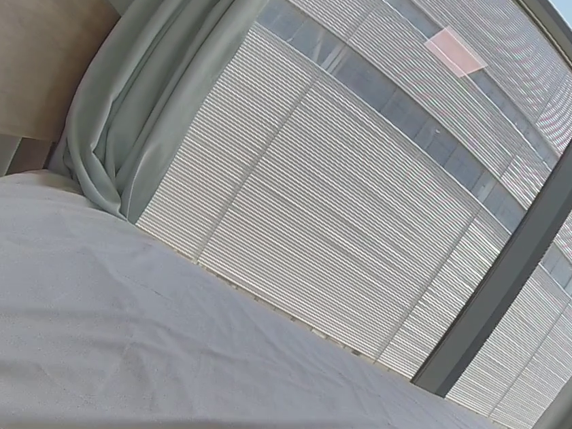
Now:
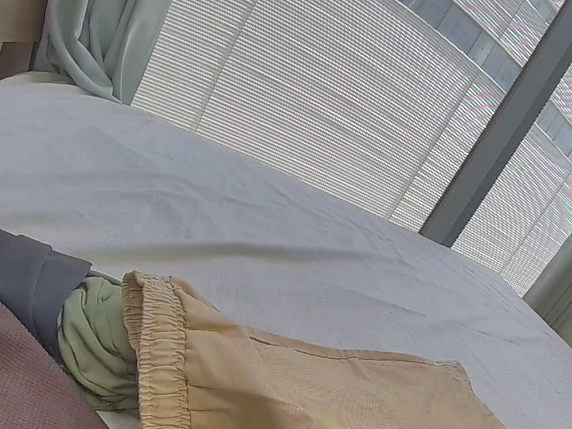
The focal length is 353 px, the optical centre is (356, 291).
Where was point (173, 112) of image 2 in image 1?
[177, 234]
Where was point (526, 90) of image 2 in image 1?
[530, 232]
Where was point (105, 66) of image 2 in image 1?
[116, 182]
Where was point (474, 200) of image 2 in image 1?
[473, 343]
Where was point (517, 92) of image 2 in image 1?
[522, 234]
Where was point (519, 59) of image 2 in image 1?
[519, 198]
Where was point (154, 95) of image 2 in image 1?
[161, 214]
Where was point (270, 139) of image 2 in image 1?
[270, 272]
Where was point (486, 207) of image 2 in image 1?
[486, 350]
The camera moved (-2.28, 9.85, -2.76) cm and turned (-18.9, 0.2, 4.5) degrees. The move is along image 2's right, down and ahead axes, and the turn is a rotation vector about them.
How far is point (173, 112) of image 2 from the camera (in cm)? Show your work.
In image 1: (177, 234)
Lens distortion: too large to triangulate
Estimated depth ~ 97.5 cm
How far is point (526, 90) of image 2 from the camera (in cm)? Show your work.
In image 1: (530, 232)
Lens distortion: too large to triangulate
Estimated depth ~ 128.7 cm
